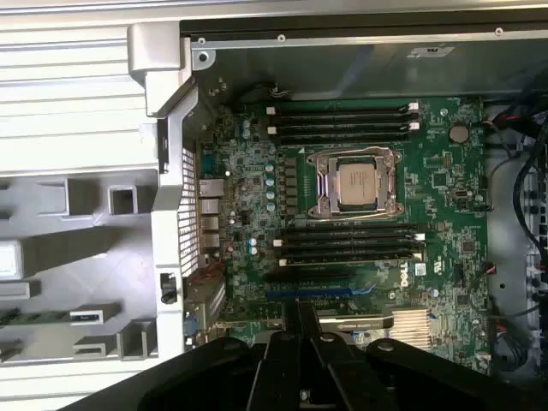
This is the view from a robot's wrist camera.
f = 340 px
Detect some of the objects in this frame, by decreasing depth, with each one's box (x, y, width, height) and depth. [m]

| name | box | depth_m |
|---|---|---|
| green computer motherboard | [198, 98, 292, 274] | 0.362 |
| black cable | [468, 273, 71, 47] | 0.360 |
| black cable | [494, 331, 34, 41] | 0.359 |
| silver computer processor | [307, 146, 97, 74] | 0.354 |
| black cable | [492, 87, 56, 41] | 0.347 |
| black cable | [512, 120, 36, 147] | 0.331 |
| black cable | [228, 81, 62, 25] | 0.322 |
| black cable | [161, 290, 16, 14] | 0.213 |

